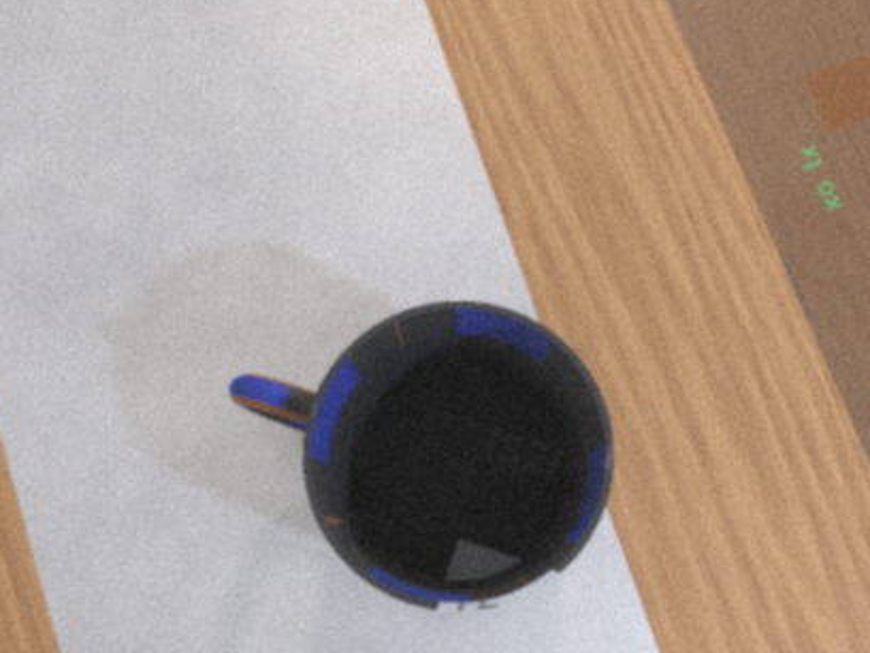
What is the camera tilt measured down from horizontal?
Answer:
77 degrees
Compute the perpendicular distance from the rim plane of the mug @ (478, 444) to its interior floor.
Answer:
8.2 cm
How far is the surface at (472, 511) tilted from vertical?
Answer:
90 degrees
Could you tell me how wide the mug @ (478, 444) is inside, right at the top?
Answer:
8.4 cm
